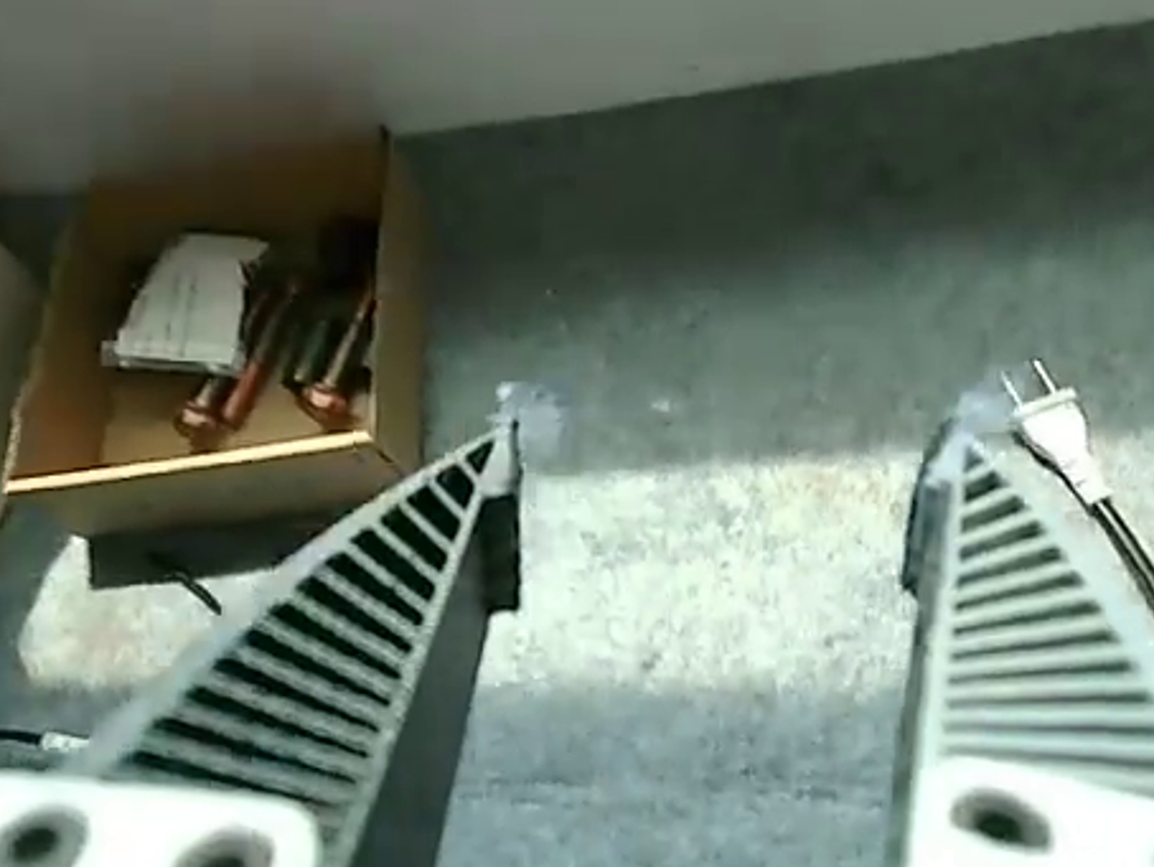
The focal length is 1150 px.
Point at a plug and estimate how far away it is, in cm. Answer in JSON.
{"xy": [1048, 420], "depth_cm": 41.4}
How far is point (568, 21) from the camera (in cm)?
48.4
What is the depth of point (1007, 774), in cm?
7.6
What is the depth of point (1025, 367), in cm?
42.8
